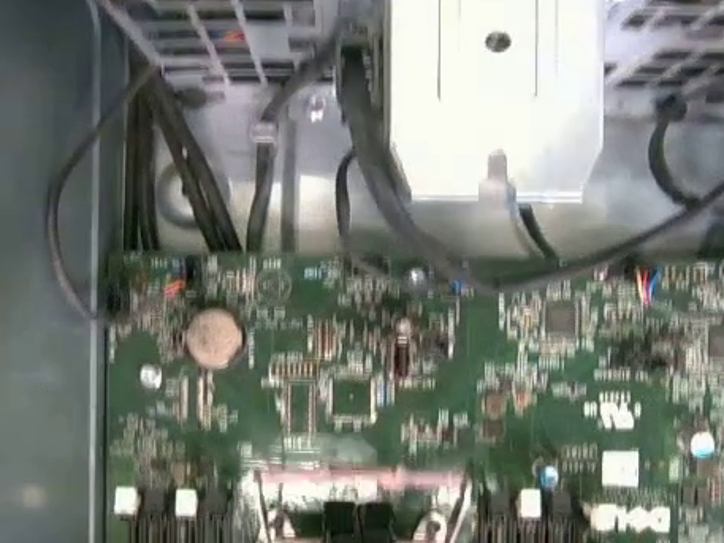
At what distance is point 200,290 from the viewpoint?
222 millimetres

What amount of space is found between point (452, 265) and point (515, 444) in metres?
0.079

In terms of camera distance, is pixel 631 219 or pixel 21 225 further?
pixel 631 219

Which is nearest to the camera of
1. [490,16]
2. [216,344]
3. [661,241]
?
[490,16]

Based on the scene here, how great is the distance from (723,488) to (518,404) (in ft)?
0.259

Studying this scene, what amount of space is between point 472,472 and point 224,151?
0.151 metres

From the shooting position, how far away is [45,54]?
0.177m

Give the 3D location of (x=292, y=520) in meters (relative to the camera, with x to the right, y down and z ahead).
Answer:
(-0.025, 0.089, 0.221)

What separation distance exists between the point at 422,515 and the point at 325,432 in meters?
0.045

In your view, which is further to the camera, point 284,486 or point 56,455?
point 284,486

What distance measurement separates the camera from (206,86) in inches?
9.06

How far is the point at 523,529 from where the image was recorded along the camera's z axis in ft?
0.724

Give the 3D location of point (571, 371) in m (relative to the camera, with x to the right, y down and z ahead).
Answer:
(0.074, 0.036, 0.227)

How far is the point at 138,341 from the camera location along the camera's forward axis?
22.1 centimetres

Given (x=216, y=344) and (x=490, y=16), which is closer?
(x=490, y=16)

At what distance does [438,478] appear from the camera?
22.4 cm

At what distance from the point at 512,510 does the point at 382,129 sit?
138 mm

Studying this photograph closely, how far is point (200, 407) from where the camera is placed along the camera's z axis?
0.221 m

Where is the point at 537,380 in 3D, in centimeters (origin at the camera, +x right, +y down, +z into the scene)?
(6.2, 3.9, 22.6)

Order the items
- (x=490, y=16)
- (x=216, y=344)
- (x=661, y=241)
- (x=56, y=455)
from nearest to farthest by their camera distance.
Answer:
(x=490, y=16)
(x=56, y=455)
(x=216, y=344)
(x=661, y=241)

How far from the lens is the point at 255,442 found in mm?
222

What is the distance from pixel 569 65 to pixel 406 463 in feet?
0.467

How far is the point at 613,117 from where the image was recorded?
0.245 m
